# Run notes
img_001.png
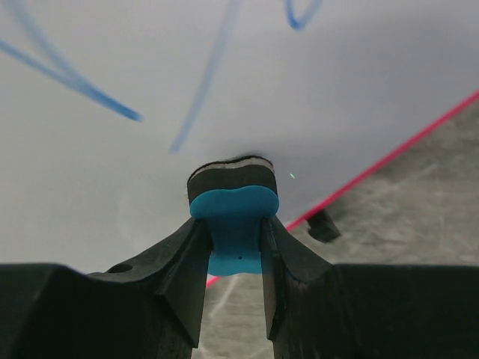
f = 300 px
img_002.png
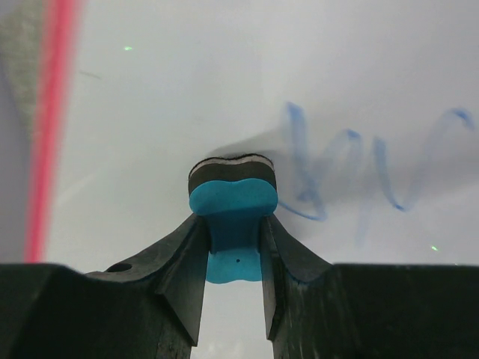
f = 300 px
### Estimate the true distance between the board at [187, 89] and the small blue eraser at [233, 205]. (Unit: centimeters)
5.9

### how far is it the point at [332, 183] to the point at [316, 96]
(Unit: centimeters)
5.0

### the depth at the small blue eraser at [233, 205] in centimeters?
11.8

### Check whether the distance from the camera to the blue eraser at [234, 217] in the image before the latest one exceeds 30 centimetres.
No

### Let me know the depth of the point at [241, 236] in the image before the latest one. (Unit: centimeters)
13.3

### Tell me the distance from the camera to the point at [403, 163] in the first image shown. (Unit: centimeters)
19.6

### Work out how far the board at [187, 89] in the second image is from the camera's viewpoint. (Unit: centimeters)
13.5

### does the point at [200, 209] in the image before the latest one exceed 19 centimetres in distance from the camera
No

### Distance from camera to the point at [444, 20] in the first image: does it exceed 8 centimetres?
Yes

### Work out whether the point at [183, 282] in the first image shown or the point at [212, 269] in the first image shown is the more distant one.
point at [212, 269] in the first image shown

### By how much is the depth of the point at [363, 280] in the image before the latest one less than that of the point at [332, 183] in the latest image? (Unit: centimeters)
12.9

